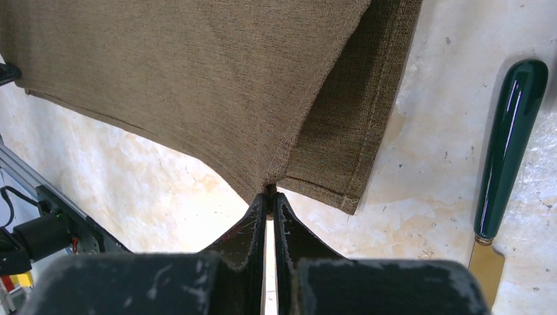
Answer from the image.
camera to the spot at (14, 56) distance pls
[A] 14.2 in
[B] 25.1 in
[A] 14.2 in

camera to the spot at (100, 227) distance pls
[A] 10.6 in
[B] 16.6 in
[B] 16.6 in

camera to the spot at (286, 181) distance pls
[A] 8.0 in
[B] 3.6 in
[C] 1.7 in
[A] 8.0 in

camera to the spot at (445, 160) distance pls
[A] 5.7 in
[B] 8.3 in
[A] 5.7 in

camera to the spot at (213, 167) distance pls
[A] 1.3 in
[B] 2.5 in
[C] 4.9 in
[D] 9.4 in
[D] 9.4 in

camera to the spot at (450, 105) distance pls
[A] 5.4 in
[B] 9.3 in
[A] 5.4 in

